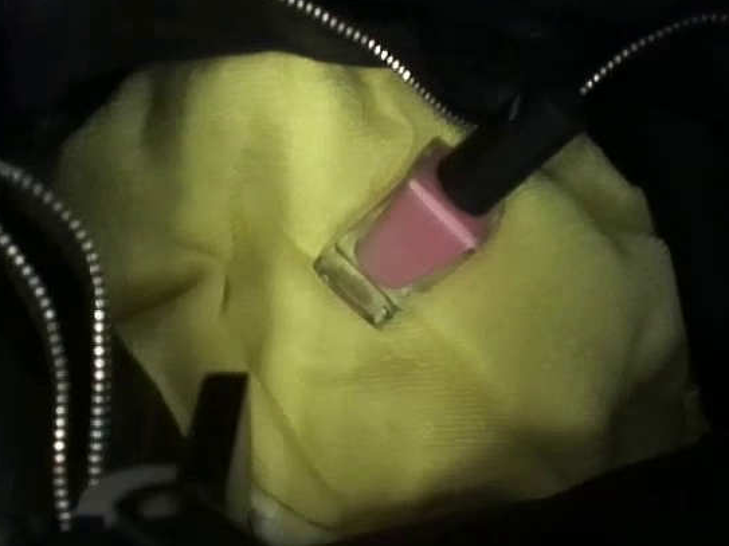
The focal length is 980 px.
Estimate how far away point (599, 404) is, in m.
0.278
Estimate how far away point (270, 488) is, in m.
0.284
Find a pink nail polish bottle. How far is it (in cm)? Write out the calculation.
Pixel: (418, 232)
Opposite edges: (377, 205), (445, 273)
Span in pixels = sqrt((445 - 377)^2 + (273 - 205)^2) = 96 px
Physical span: about 2.6 cm
Depth = focal length * physical span / span in pixels = 980 * 2.6 / 96 = 26.5 cm
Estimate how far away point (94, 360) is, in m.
0.178
